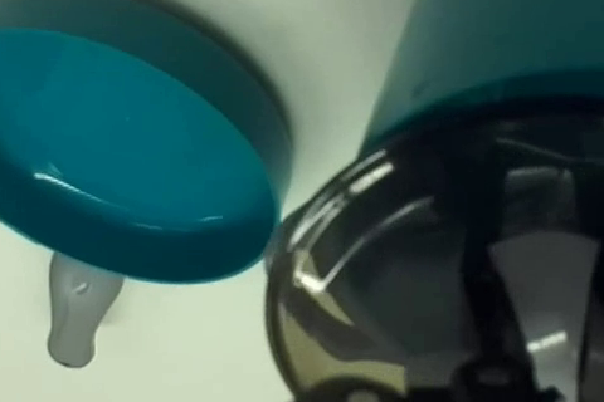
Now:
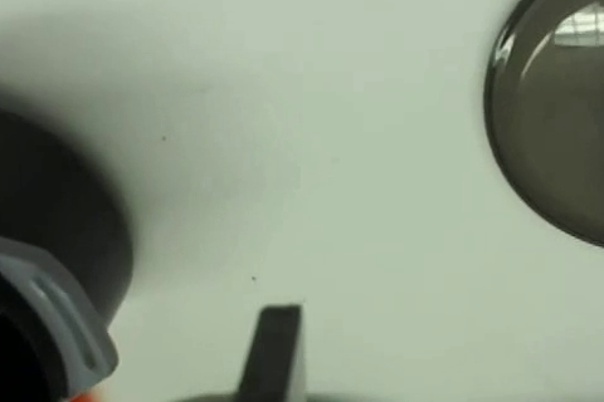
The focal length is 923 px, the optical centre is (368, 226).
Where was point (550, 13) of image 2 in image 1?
out of view
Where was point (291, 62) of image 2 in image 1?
out of view
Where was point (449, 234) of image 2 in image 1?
out of view
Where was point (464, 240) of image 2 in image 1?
out of view
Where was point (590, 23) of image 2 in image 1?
out of view
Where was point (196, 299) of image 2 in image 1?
out of view
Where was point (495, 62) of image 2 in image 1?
out of view
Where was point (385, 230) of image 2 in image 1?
out of view
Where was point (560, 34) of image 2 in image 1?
out of view
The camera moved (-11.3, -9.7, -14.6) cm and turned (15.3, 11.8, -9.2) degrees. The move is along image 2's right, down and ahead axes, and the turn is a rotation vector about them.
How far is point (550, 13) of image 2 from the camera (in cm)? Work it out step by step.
Same point in image 1: out of view, so can't triangulate
Depth ≈ 27.8 cm
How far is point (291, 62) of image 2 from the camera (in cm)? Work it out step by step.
Same point in image 1: out of view, so can't triangulate
Depth ≈ 30.4 cm
